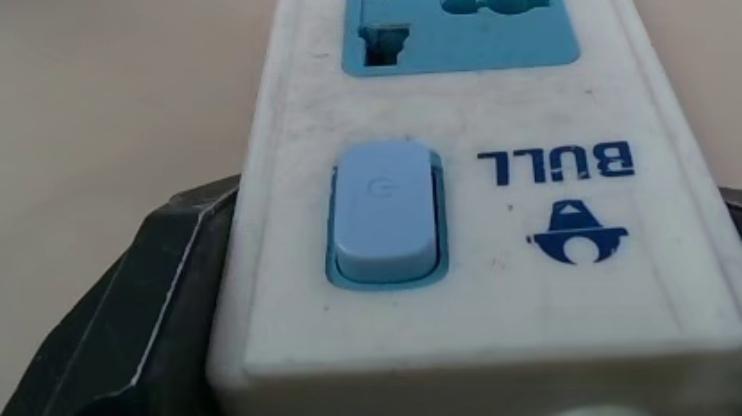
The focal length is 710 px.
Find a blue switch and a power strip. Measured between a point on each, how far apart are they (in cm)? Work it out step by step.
Blue switch: at (387, 245), depth ≈ 6.9 cm
Power strip: at (489, 284), depth ≈ 6.9 cm
Gap in the image plane ≈ 1.1 cm
Depth gap = 6.9 - 6.9 = 0.0 cm
Straight-line distance = sqrt(gap in the image plane^2 + depth gap^2) = sqrt(1.1^2 + 0.0^2) = 1.1 cm
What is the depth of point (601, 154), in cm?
8.0
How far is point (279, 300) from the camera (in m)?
0.068
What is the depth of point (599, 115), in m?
0.085
